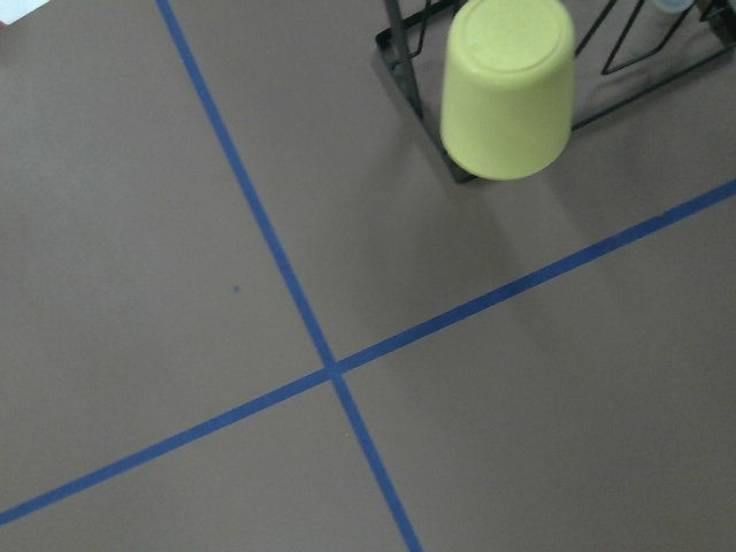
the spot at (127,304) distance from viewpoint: 0.446 m
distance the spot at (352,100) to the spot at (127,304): 0.251 m
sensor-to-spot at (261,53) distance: 0.439 m
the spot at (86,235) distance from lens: 0.456 m
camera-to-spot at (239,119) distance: 0.440 m
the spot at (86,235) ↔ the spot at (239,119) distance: 0.165 m
